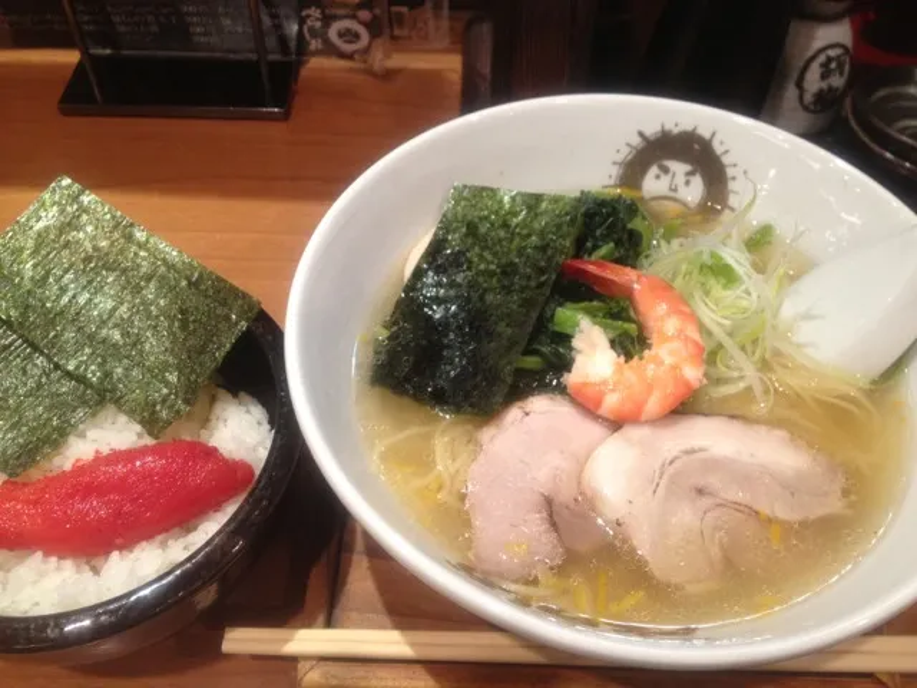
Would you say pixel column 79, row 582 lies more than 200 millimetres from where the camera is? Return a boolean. true
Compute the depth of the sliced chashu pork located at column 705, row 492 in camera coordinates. about 374 millimetres
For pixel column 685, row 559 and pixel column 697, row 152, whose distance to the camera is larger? pixel column 697, row 152
